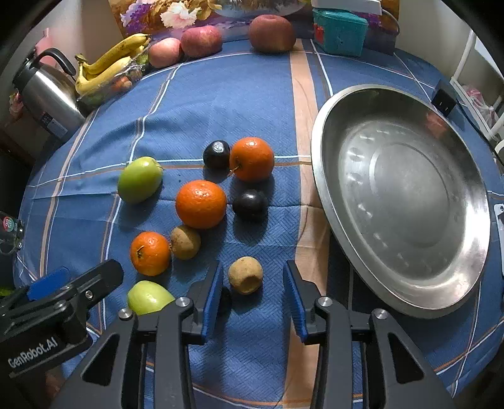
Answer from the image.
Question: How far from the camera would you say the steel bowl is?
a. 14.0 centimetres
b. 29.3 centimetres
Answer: a

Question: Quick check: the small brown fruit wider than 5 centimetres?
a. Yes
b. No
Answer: b

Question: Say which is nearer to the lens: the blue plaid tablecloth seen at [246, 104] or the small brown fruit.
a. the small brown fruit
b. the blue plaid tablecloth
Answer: a

